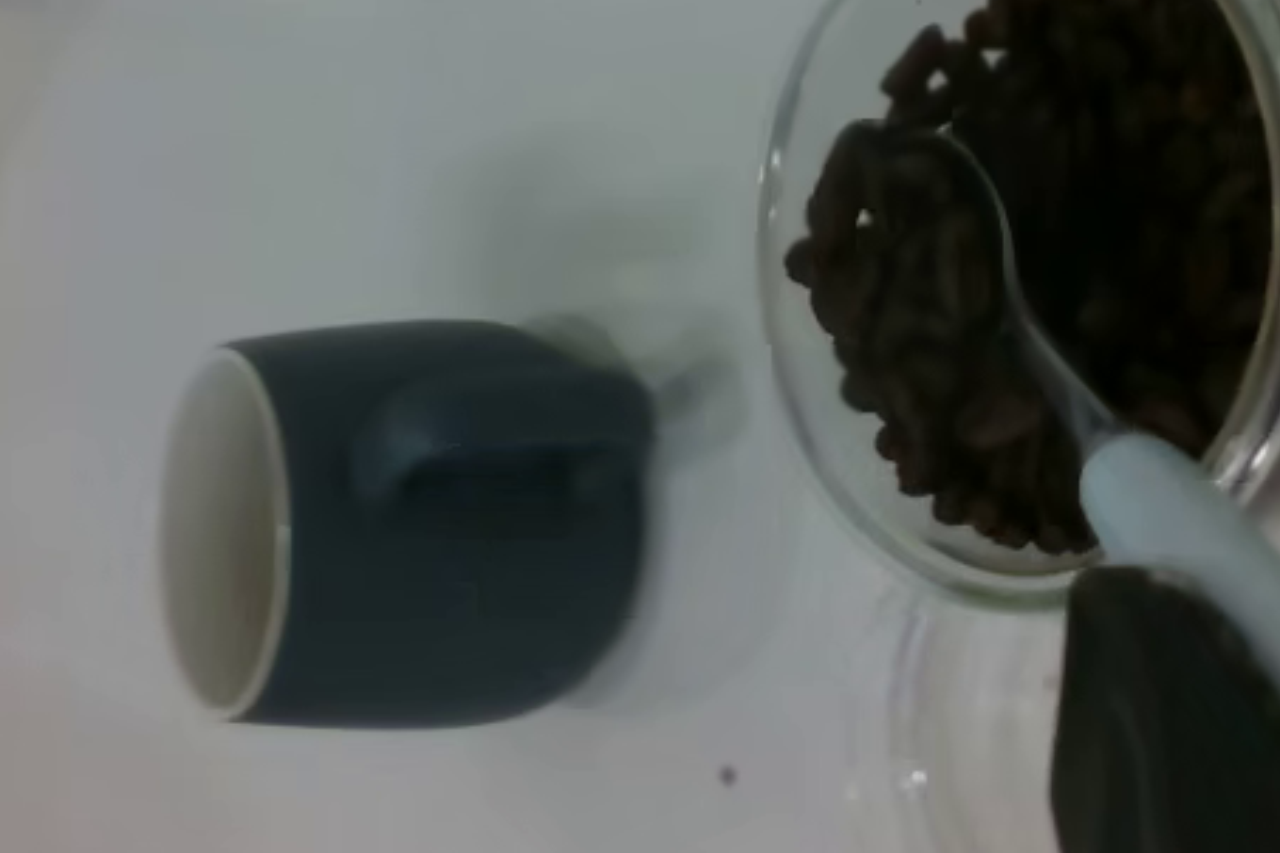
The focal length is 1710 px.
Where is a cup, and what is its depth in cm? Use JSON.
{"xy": [399, 526], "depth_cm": 34.2}
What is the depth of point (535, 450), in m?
0.334
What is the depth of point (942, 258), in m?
0.211
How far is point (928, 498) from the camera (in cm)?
21.5
